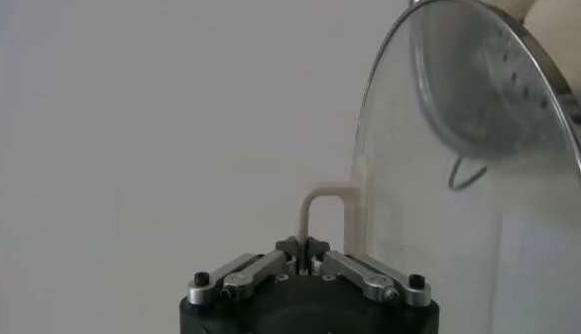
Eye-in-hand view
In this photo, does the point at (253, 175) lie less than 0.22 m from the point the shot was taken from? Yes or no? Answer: No
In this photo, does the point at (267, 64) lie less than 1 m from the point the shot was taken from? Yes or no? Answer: Yes
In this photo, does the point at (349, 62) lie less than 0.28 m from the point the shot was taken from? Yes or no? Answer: No
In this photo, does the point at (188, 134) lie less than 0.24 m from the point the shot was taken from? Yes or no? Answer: No
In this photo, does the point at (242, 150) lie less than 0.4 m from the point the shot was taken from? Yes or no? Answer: No
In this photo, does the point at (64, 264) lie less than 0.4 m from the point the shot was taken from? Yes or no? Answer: No
